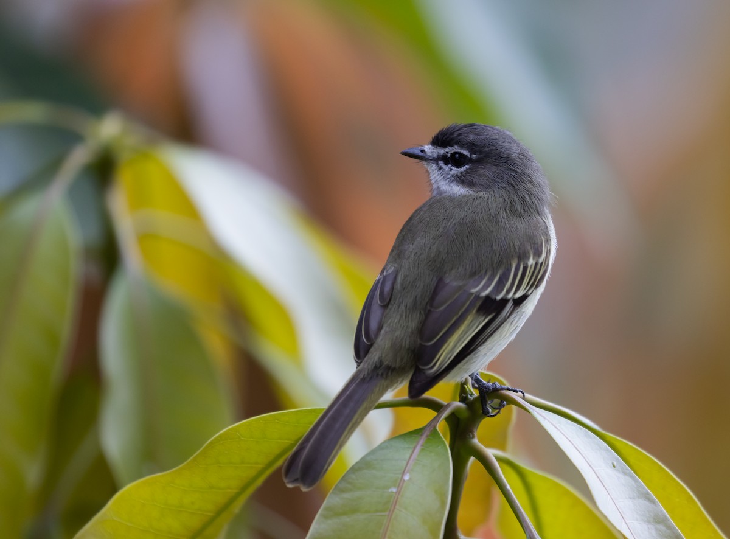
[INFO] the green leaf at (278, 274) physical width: 0.03 metres
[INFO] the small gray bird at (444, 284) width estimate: 0.04 metres
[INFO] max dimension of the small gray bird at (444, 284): 0.10 metres
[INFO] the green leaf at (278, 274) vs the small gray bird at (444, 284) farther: The green leaf
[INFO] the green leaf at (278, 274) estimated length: 0.11 metres
